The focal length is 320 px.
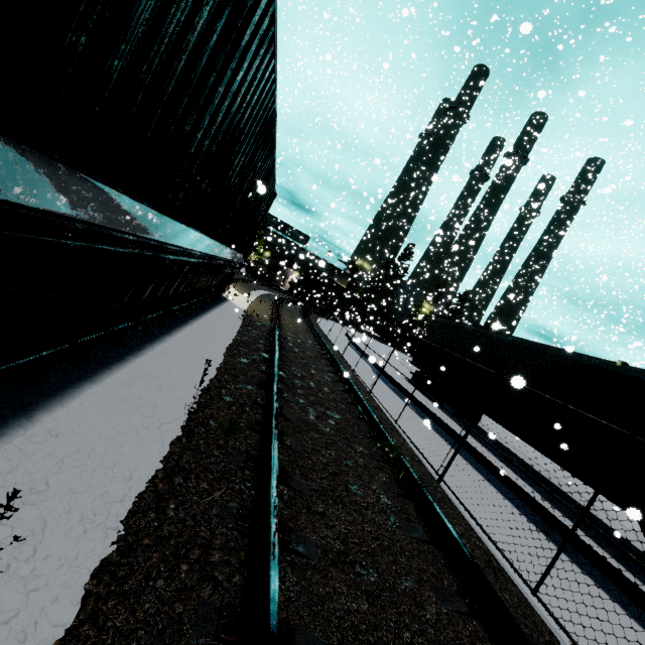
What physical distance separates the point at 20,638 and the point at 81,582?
0.30m

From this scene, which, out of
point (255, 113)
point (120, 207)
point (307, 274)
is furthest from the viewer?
point (307, 274)

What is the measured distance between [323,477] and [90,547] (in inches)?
88.8

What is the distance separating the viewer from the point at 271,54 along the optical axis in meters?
3.92

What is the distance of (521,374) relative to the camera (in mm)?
10211

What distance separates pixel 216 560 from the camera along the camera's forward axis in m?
1.96

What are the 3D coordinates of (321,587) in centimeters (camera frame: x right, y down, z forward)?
(0, 180, 219)

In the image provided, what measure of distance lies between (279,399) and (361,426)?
5.65 feet

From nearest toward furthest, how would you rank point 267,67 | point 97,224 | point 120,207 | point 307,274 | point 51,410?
point 97,224, point 120,207, point 51,410, point 267,67, point 307,274

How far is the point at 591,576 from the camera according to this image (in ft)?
19.8

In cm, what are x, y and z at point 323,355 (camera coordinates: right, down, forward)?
(2, 111, 1089)

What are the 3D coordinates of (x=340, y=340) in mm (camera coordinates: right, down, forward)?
(1125, 1125, 20578)

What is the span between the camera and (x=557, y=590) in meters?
4.91

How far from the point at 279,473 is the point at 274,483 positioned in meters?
0.46

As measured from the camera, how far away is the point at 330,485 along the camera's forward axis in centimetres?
346

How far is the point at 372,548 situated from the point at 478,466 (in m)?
8.22

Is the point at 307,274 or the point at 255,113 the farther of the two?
the point at 307,274

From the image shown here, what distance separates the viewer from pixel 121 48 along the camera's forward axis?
166 cm

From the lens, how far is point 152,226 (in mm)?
2742

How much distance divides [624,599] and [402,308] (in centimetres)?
6483

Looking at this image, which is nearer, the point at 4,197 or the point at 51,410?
the point at 4,197

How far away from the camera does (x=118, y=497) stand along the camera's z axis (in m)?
2.10

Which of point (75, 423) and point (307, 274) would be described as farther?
point (307, 274)
